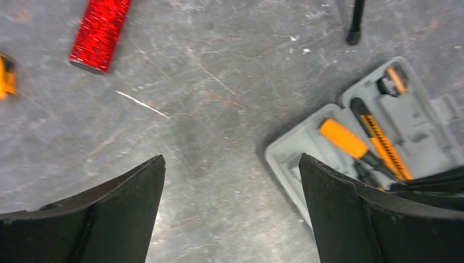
Prompt: Which half of the photo, left or right, would you crop off to get rid of the red glittery cylinder at [99, 30]?
Response: left

Prompt: If the case at [421, 117] is the target, which direction of camera turn would correct the aim, left or right?
Response: right

Prompt: From the camera's view, which way should the gripper move to get away from the red glittery cylinder at [99, 30]: left or right?
Response: right

